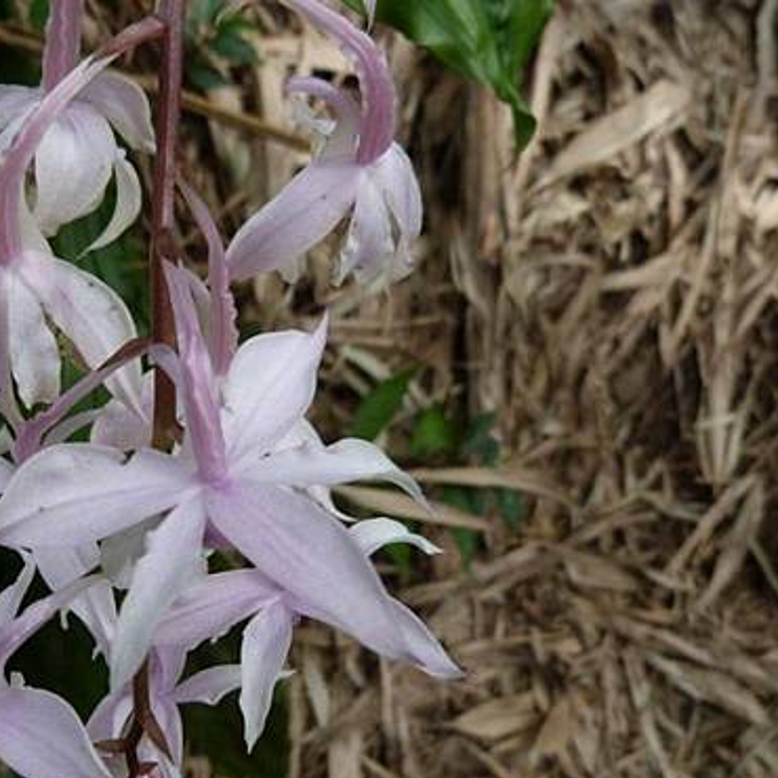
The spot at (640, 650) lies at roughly 19 inches from the camera.
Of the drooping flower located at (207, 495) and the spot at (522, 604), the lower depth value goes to the drooping flower located at (207, 495).
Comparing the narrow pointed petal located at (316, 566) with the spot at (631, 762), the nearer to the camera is the narrow pointed petal located at (316, 566).
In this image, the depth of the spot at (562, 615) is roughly 19 inches.
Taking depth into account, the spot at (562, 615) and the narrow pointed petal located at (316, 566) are 10 inches apart.
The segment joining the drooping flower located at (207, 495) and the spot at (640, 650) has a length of 11 inches.
